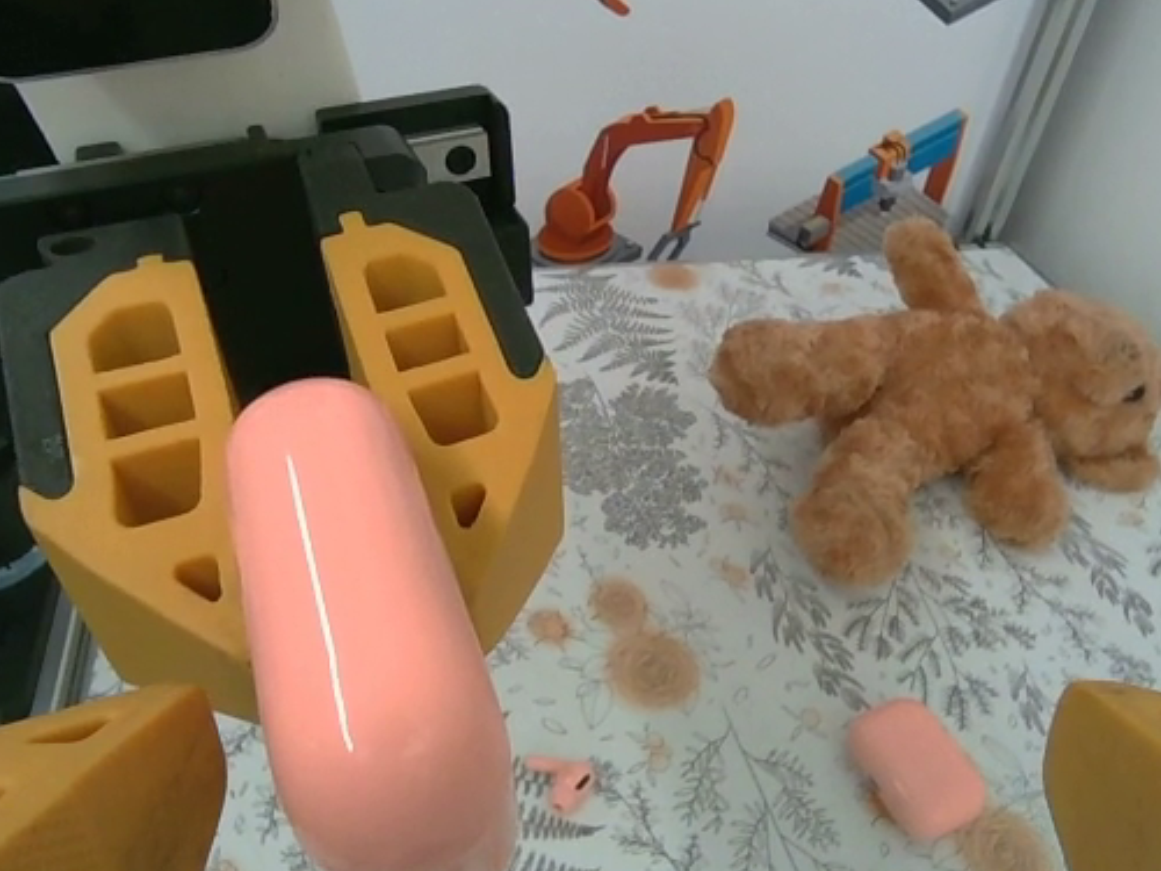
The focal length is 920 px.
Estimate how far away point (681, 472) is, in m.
0.560
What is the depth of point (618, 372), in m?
0.631
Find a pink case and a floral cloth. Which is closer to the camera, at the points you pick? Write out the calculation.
Pink case: pixel (381, 718), depth ≈ 8.1 cm
Floral cloth: pixel (681, 653), depth ≈ 45.7 cm
Depths: 8.1 < 45.7
Answer: pink case
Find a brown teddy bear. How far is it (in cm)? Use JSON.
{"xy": [934, 389], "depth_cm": 53.7}
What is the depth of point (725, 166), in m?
0.798
